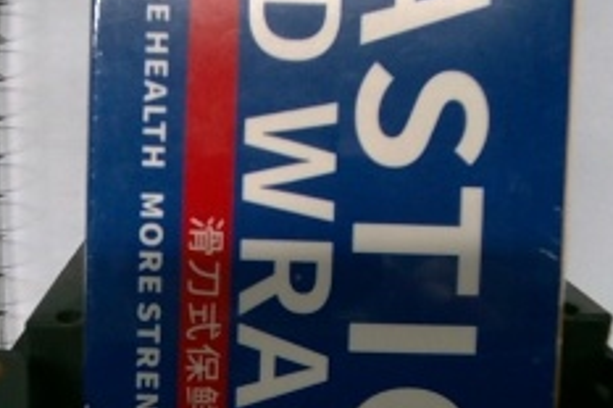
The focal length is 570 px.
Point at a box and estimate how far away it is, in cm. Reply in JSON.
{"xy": [343, 169], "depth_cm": 5.5}
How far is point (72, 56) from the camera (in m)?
0.196
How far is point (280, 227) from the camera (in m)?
0.055
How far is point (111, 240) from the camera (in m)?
0.056
